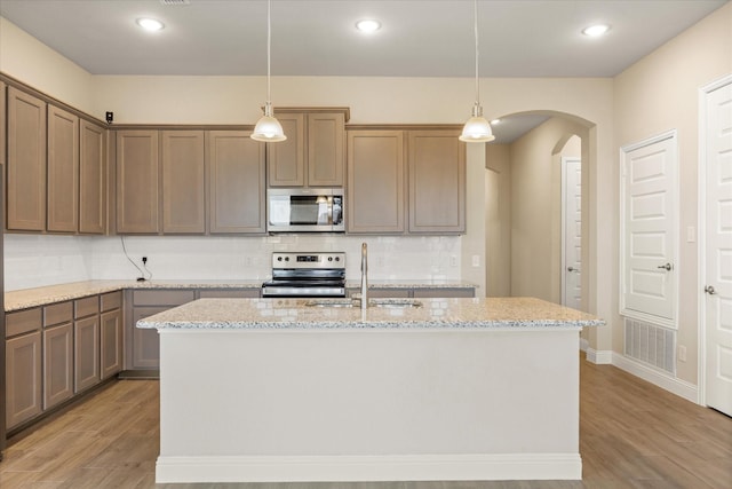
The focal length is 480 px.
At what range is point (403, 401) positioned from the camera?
2494mm

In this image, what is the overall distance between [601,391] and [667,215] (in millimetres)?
1554

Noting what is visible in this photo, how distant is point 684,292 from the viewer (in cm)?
382

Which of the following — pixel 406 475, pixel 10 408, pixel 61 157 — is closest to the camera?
pixel 406 475

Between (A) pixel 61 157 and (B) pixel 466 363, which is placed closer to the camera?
(B) pixel 466 363

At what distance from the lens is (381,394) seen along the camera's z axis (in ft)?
8.19

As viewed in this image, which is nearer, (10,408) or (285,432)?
(285,432)

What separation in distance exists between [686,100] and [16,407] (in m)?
5.23

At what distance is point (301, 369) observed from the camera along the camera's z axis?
8.17ft

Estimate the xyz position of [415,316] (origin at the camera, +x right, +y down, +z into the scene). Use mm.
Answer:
(247, 358, 2393)

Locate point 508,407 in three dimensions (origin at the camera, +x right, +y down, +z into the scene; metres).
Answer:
(0.74, 0.84, 2.50)

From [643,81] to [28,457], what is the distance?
5463 millimetres

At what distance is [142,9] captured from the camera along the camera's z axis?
3.45 meters

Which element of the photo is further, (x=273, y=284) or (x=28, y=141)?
(x=273, y=284)

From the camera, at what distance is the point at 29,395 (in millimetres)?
3131

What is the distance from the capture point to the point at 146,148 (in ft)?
14.8

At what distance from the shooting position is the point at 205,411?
2.48 metres

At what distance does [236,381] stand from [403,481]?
3.27ft

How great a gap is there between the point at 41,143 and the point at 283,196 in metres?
1.89

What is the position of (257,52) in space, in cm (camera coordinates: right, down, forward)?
(-95, -168, 421)

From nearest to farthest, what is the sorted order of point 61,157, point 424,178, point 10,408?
point 10,408 < point 61,157 < point 424,178

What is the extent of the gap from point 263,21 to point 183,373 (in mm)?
2601

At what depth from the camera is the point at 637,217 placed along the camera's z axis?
14.6ft
